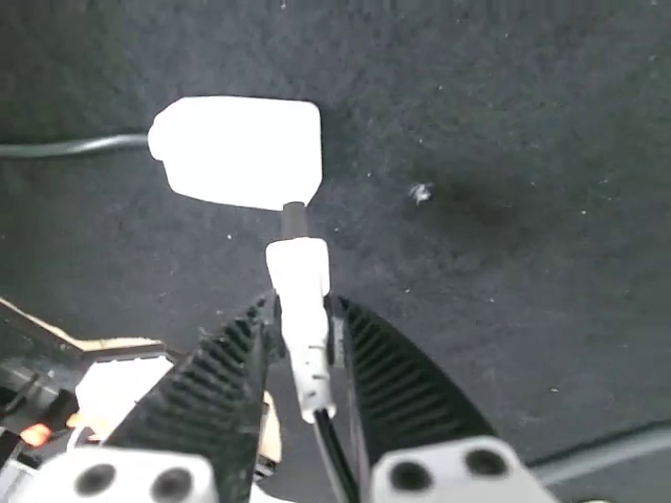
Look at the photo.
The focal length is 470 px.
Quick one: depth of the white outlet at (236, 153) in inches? 5.8 inches
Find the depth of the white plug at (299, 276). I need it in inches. 4.9 inches
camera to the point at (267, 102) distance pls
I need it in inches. 5.9 inches
